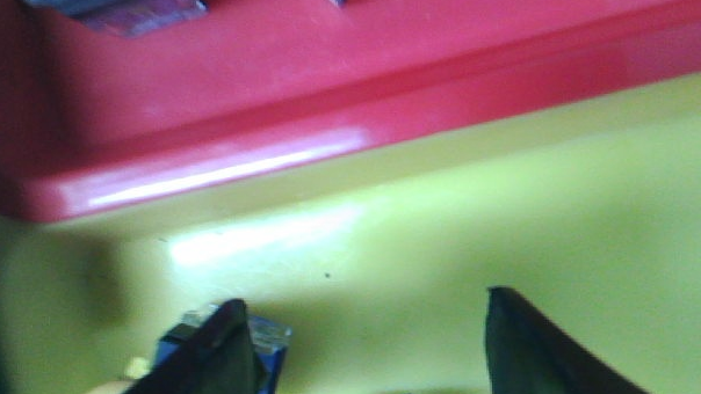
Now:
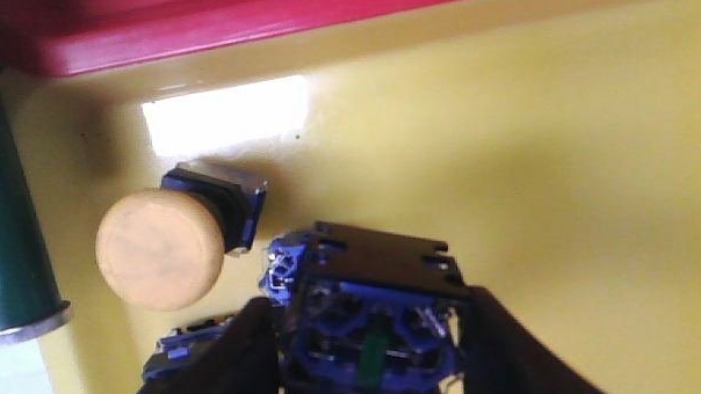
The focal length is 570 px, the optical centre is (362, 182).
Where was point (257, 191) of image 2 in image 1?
[274, 350]
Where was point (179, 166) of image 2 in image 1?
[185, 319]
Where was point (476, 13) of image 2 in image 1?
[542, 123]
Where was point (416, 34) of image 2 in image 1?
[467, 150]
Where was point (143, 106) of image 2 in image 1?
[152, 242]
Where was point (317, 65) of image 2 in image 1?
[350, 188]
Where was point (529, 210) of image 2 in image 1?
[628, 361]
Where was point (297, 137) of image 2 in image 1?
[327, 275]
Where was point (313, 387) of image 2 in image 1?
moved
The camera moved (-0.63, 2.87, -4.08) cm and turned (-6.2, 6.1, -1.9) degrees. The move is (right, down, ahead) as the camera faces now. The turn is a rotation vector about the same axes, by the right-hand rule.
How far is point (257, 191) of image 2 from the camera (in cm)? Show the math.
Match in image 1: (274, 350)
Lens distortion: small
With the camera's turn undone = (274, 350) rotated by (6.2, -6.1, 1.9) degrees = (209, 284)
Disparity in y = 284 - 191 = 93 px
Pixels from centre = 284 - 182 = 102 px
Depth = (focal length · move down - pixels from centre · move ahead) / disparity = (570 · 2.87 - 102 · (-4.08)) / 93 = (1635.9 - (-416.16)) / 93 = 2052.06 / 93 = 22.1 cm
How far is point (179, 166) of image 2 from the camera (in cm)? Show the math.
Match in image 1: (185, 319)
Lens distortion: small
With the camera's turn undone = (185, 319) rotated by (6.2, -6.1, 1.9) degrees = (117, 252)
Disparity in y = 252 - 166 = 86 px
Pixels from centre = 252 - 182 = 70 px
Depth = (focal length · move down - pixels from centre · move ahead) / disparity = (570 · 2.87 - 70 · (-4.08)) / 86 = (1635.9 - (-285.6)) / 86 = 1921.5 / 86 = 22.3 cm
